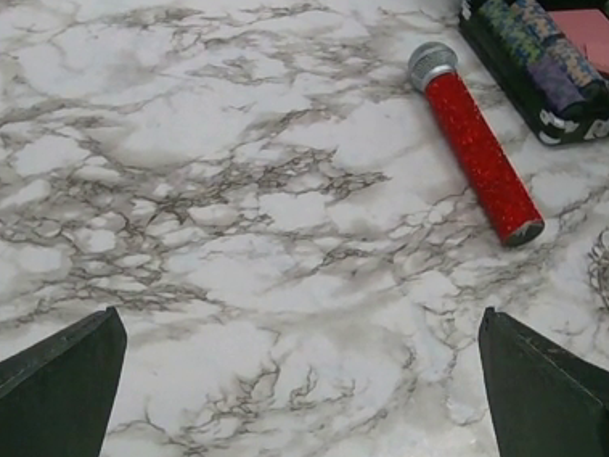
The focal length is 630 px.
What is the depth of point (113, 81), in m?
0.580
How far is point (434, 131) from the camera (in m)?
0.626
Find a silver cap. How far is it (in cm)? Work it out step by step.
Pixel: (436, 58)
Opposite edges: (410, 75), (450, 50)
Apparent span = sqrt((450 - 410)^2 + (75 - 50)^2) = 47 px
Real span: about 4.5 cm
Distance = focal length * real span / apparent span = 630 * 4.5 / 47 = 60.3 cm
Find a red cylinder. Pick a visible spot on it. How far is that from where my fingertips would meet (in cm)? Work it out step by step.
Where the fingertips would meet: pixel (300, 327), depth: about 14.9 cm
Red cylinder: pixel (503, 195), depth: about 54.7 cm
Forward = object depth - fingertip depth = 54.7 - 14.9 = 39.8 cm
Right of the fingertips: about 16.0 cm
Down from the fingertips: about -6.4 cm
Straight-line distance = sqrt(forward^2 + right^2 + down^2) = sqrt(39.8^2 + 16.0^2 + (-6.4)^2) = 43.4 cm
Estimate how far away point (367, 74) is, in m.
0.658
